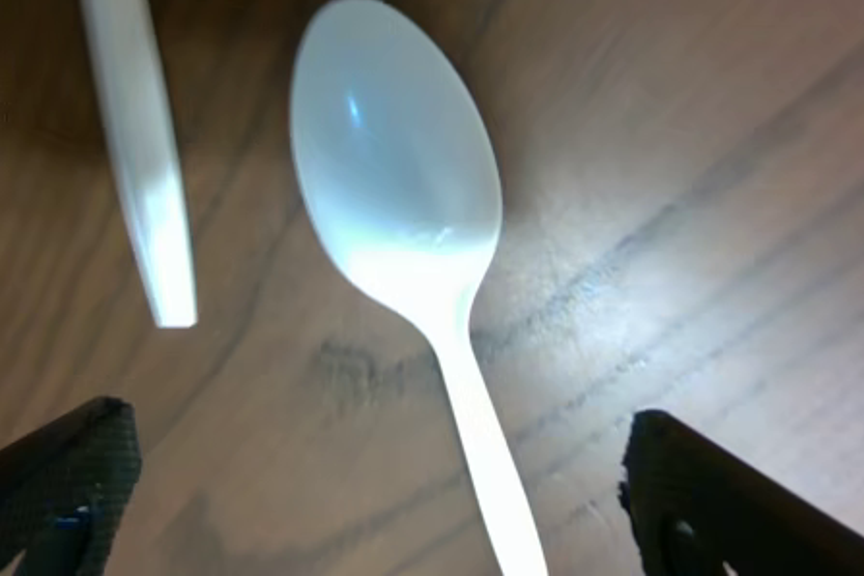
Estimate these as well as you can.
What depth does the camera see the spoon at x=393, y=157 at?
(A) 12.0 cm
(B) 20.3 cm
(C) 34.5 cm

A

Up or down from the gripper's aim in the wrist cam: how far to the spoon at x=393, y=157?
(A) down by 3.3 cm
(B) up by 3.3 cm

B

